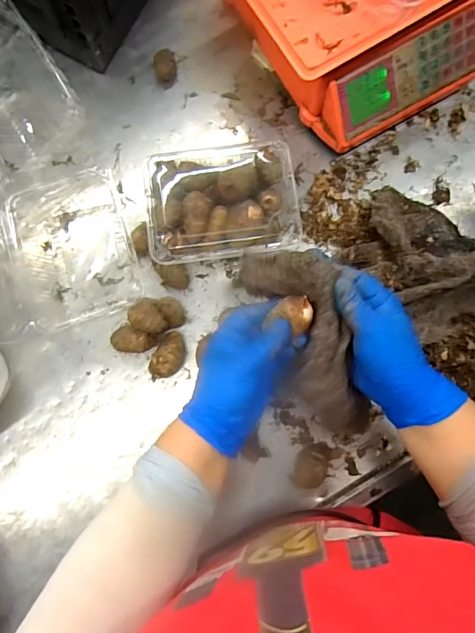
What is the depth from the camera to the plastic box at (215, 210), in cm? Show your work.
Opposite edges: (146, 211), (296, 193)
Physical size parallel to the image plane ≈ 18.1 cm
Size in pixels = √((296 - 146)² + (211 - 193)²) = 151 px
Focal length ≈ 430 px
Depth = focal length × physical size / size in pixels = 430 × 18.1 / 151 = 51.5 cm
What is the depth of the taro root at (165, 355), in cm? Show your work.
Opposite edges: (179, 331), (153, 379)
Physical size parallel to the image plane ≈ 6.5 cm
Size in pixels = √((179 - 153)² + (379 - 331)²) = 55 px
Depth = focal length × physical size / size in pixels = 430 × 6.5 / 55 = 50.8 cm
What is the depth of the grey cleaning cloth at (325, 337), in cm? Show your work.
Opposite edges: (294, 249), (334, 433)
Physical size parallel to the image plane ≈ 17.0 cm
Size in pixels = √((334 - 294)² + (433 - 249)²) = 188 px
Depth = focal length × physical size / size in pixels = 430 × 17.0 / 188 = 38.9 cm
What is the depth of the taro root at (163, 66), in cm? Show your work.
Opposite edges: (165, 48), (165, 83)
Physical size parallel to the image plane ≈ 4.6 cm
Size in pixels = 83 - 48 = 35 px
Depth = focal length × physical size / size in pixels = 430 × 4.6 / 35 = 56.5 cm
